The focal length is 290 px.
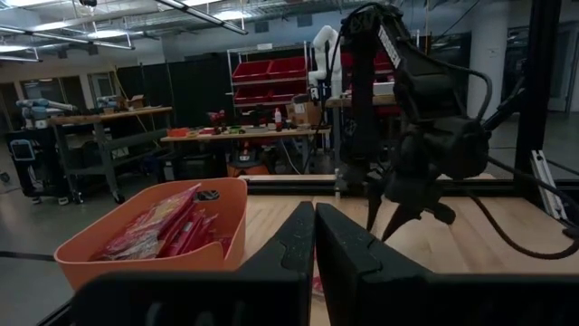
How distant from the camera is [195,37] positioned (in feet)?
15.820

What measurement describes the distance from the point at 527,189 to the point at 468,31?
4.707 meters

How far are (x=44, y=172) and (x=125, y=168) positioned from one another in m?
0.752

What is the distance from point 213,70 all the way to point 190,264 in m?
3.799

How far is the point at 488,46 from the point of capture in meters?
4.195

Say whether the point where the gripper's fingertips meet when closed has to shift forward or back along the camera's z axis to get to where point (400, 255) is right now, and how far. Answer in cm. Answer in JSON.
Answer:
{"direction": "back", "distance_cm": 4.4}

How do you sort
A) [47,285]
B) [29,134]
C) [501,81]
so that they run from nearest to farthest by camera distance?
1. [47,285]
2. [29,134]
3. [501,81]

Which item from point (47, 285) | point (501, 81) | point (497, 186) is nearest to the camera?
point (497, 186)

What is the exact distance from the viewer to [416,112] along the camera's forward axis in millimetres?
422

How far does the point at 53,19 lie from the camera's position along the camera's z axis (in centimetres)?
446.1

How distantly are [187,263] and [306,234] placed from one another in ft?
0.903

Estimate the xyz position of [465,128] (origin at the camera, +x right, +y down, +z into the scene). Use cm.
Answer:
(21.9, -4.8, 36.7)

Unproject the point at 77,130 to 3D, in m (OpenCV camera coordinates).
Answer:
(-2.377, -0.388, 3.215)

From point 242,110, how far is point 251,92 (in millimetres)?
240

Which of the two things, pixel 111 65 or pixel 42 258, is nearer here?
pixel 42 258

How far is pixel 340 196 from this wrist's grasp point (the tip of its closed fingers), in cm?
61.1

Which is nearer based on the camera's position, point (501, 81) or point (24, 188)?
point (24, 188)

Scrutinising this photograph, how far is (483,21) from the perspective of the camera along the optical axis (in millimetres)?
4194

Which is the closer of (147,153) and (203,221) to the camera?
(203,221)

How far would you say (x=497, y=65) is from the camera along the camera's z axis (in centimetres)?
418.0

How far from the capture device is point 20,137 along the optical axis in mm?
2938

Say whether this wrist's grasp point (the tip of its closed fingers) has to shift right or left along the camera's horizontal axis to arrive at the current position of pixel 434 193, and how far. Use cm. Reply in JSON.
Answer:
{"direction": "right", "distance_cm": 19.2}

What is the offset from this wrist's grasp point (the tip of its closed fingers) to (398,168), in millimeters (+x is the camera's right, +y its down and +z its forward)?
(146, -15, 318)

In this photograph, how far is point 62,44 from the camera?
4.752m

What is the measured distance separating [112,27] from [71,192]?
3.034m

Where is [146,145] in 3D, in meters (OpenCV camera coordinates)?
(-1.800, -0.253, 3.605)

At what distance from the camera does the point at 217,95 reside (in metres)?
3.736
